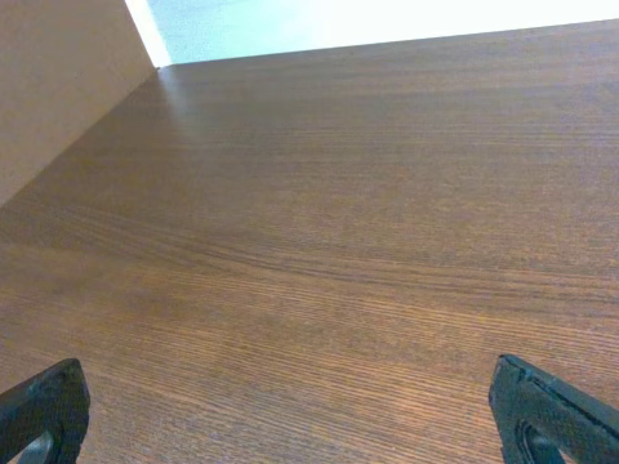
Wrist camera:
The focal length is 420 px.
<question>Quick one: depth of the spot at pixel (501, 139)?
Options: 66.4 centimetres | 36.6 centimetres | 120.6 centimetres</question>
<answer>36.6 centimetres</answer>
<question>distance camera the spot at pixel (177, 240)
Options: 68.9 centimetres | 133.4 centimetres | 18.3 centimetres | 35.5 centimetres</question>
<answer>35.5 centimetres</answer>
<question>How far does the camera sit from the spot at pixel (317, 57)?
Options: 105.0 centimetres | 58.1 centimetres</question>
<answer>58.1 centimetres</answer>
